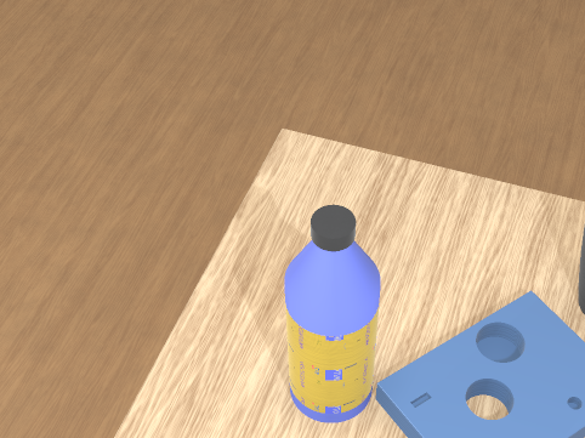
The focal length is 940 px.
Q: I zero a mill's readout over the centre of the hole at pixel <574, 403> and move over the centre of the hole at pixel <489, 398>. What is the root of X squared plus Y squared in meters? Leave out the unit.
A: 0.067
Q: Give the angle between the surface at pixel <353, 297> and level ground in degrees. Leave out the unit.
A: 63
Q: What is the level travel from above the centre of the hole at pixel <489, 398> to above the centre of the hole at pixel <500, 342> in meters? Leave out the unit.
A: 0.057
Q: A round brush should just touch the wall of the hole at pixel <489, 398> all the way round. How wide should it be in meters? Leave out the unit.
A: 0.038
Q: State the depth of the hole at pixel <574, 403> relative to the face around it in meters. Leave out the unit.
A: 0.009
